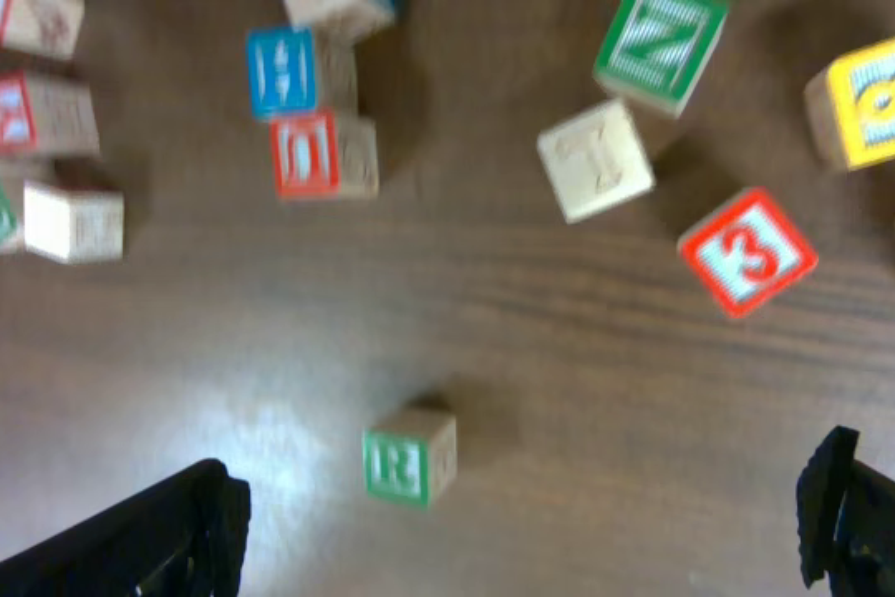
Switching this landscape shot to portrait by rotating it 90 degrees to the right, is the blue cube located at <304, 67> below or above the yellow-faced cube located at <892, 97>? above
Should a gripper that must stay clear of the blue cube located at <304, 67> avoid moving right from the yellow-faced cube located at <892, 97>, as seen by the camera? no
